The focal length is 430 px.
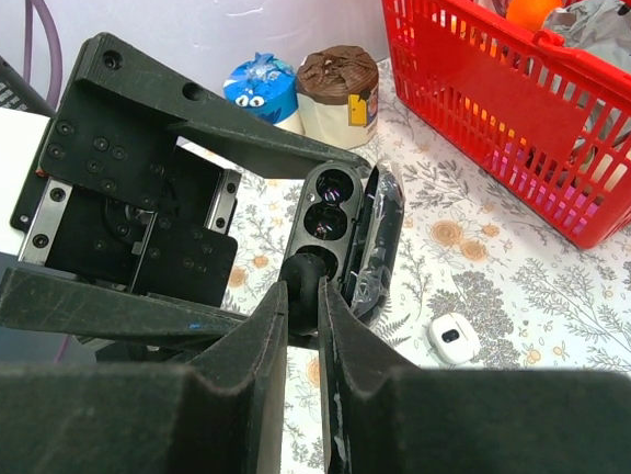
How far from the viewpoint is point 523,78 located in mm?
441

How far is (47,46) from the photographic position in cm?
59.2

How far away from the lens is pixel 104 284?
195 mm

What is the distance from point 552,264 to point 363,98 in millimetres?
325

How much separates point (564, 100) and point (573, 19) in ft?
0.585

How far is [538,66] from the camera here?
0.413 metres

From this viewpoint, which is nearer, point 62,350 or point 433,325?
point 433,325

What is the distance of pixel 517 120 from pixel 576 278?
197 mm

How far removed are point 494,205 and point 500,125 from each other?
109 mm

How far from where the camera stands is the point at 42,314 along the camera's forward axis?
154 mm

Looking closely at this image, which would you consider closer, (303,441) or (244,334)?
(244,334)

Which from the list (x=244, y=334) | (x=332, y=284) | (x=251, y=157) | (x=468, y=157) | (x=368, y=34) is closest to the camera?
(x=244, y=334)

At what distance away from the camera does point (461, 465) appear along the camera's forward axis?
0.099ft

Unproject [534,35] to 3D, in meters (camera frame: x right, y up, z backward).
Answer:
(0.197, 0.181, -0.386)

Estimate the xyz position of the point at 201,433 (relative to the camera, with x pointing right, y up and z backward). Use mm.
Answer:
(-12, -20, -44)

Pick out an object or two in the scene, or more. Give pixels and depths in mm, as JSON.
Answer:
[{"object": "charging case", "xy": [332, 212], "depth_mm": 169}]

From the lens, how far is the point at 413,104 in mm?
681

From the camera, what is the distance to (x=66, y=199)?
0.177 metres
